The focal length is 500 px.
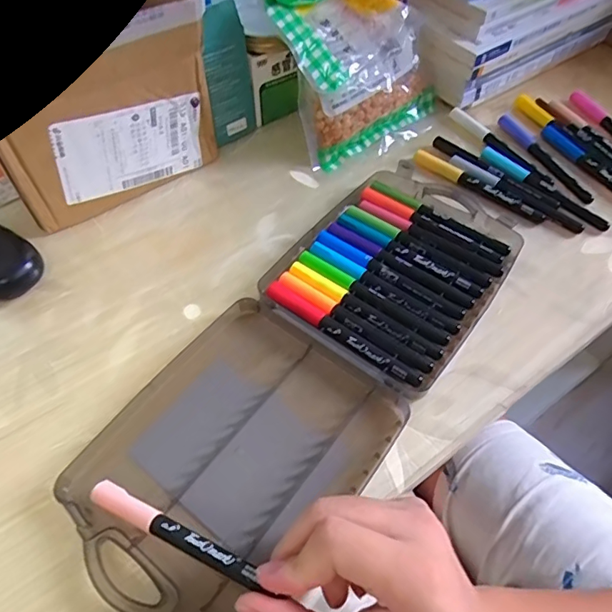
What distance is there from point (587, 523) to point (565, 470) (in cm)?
5.1

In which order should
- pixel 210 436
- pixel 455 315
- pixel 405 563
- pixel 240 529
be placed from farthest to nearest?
pixel 455 315 > pixel 210 436 > pixel 240 529 > pixel 405 563

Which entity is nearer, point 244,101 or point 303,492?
point 303,492

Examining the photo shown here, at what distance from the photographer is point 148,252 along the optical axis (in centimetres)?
42.2

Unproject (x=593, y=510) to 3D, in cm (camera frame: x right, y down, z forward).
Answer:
(24.7, 17.6, 42.7)

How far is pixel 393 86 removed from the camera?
0.489 meters

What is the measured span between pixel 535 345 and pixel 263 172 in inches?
11.39

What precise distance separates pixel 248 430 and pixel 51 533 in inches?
5.08

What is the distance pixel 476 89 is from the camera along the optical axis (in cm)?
52.5

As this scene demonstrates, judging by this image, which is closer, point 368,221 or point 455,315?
point 455,315

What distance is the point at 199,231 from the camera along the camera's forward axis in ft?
1.434

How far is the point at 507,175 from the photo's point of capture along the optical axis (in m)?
0.463

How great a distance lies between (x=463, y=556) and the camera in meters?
0.447

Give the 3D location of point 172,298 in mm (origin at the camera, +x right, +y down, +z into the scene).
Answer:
(-106, -6, 394)

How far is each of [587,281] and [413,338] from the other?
166 millimetres

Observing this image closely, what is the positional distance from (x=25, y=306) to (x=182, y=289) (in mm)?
121

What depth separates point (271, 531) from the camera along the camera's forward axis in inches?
11.52

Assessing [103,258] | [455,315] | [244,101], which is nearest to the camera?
[455,315]

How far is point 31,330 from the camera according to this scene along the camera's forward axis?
37.4 cm

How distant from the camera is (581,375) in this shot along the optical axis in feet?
3.484

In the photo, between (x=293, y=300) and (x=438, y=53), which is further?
(x=438, y=53)

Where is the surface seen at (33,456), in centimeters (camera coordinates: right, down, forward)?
(-17.6, 9.7, 32.1)

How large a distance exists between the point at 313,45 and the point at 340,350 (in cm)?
26.6
